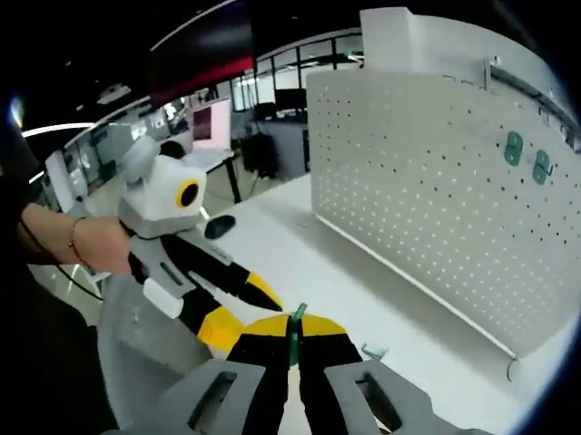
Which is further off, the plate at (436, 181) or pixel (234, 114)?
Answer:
Pixel (234, 114)
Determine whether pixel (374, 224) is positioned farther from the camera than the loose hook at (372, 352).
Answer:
Yes
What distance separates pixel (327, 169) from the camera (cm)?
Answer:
41.7cm
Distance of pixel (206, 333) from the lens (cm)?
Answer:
10.2cm
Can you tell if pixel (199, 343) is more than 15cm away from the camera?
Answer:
Yes
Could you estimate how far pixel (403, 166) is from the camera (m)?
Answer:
0.265m
